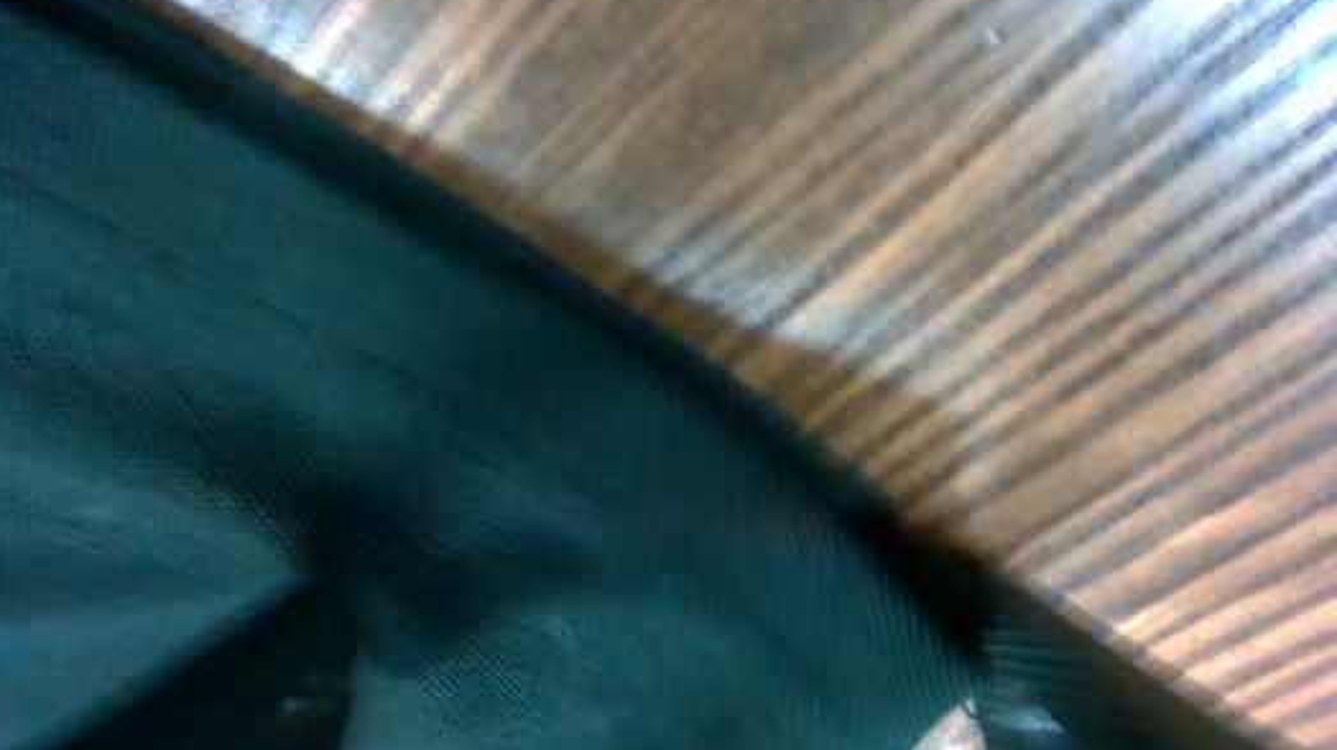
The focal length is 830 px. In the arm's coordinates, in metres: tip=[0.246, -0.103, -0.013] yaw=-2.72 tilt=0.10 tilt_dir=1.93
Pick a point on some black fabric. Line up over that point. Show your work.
Black fabric: at (322, 498)
Going straight down, the gripper lands at: (674, 599)
Gap right in the picture ≈ -0.037 m
Gap up in the picture ≈ 0.015 m
Picture right, in the arm's axes = (cos(yaw), sin(yaw)) = (cos(-2.72), sin(-2.72)) = (-0.912, -0.409)
Picture up, in the arm's axes = (-sin(yaw), cos(yaw)) = (0.409, -0.912)
Move = gap right * picture right + gap up * picture up = -0.037 * (-0.912, -0.409) + 0.015 * (0.409, -0.912) = (0.040, 0.001) m
Goal = tip + move = (0.246, -0.103) + (0.040, 0.001) = (0.286, -0.102) m
Distance to move = sqrt(0.040^2 + 0.001^2) = 0.040 m
Lined up before moving (within 0.02 m)? 0.040 >= 0.02, so no
